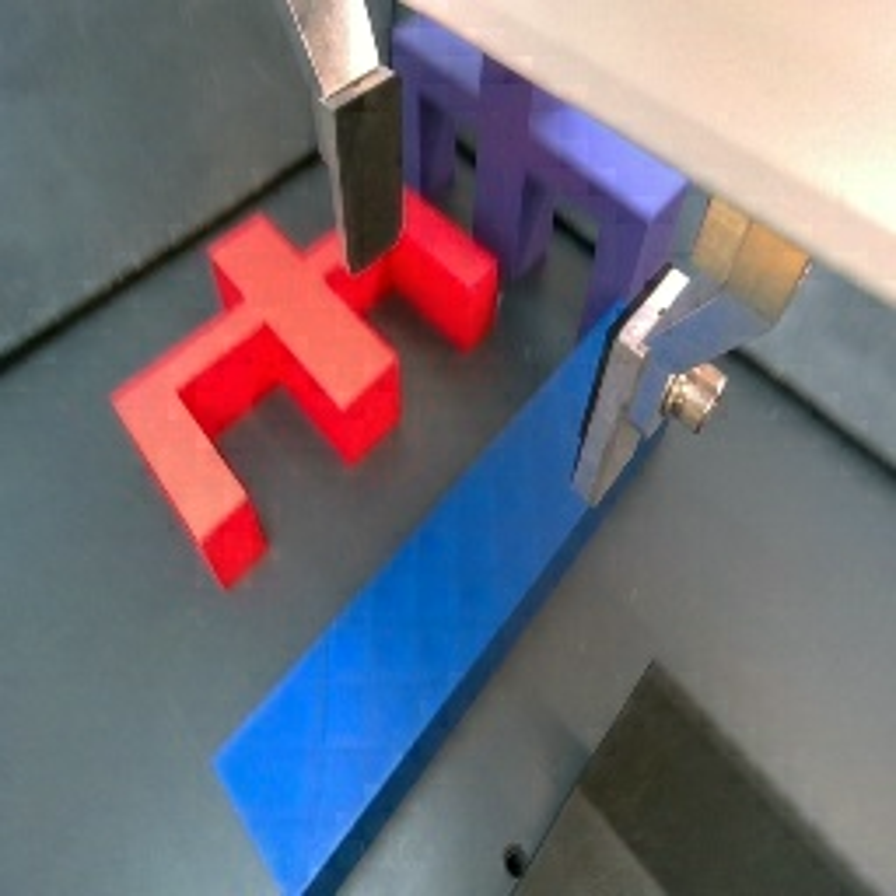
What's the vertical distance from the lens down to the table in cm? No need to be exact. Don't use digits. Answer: Twenty centimetres
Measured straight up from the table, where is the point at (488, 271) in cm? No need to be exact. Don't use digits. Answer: Three centimetres
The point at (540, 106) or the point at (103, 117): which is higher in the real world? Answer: The point at (540, 106)
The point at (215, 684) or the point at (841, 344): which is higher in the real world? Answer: The point at (841, 344)
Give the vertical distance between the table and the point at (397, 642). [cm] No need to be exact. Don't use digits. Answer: Four centimetres
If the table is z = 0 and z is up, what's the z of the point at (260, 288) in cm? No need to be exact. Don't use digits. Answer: Three centimetres
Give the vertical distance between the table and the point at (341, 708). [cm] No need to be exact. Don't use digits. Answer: Four centimetres
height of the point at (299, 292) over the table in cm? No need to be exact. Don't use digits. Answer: Three centimetres
